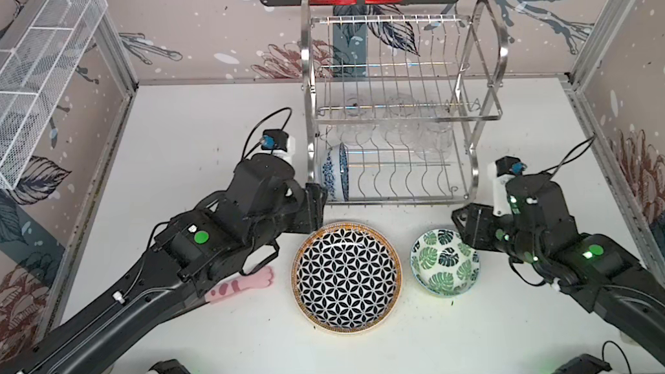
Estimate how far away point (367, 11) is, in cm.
113.7
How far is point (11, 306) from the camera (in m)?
0.823
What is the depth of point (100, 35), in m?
1.138
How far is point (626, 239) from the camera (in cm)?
95.5
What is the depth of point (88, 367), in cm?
42.9
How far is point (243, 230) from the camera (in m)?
0.540
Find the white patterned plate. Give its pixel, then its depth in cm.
(347, 277), 87.7 cm
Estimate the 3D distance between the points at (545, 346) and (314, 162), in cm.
51.9
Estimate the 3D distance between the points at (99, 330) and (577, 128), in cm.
109.3
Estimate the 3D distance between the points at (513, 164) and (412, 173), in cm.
29.3
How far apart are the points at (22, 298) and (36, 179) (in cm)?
21.5
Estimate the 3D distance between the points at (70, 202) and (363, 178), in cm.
63.6
